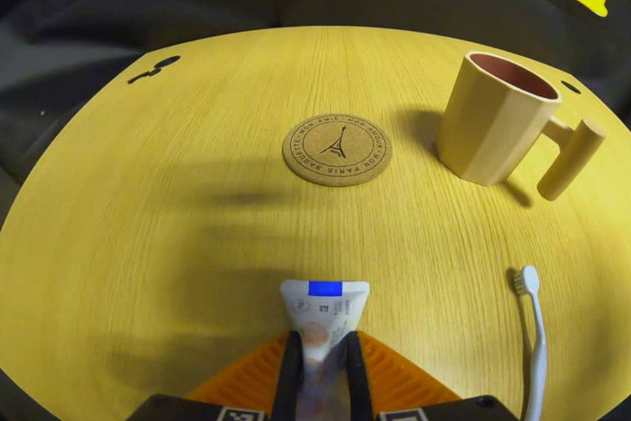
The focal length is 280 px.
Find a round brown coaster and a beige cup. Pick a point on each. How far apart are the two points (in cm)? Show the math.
Round brown coaster: at (337, 150), depth ≈ 21.7 cm
Beige cup: at (504, 101), depth ≈ 12.7 cm
Difference across the image ≈ 10.1 cm
Depth difference = 21.7 - 12.7 = 9.0 cm
Total distance = √(difference across the image² + depth difference²) = √(10.1² + 9.0²) = 13.5 cm
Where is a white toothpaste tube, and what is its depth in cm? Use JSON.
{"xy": [324, 303], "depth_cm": 12.8}
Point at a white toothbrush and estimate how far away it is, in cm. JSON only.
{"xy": [528, 281], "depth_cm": 14.6}
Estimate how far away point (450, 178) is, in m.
0.204
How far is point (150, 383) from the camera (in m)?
0.123
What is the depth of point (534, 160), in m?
0.218
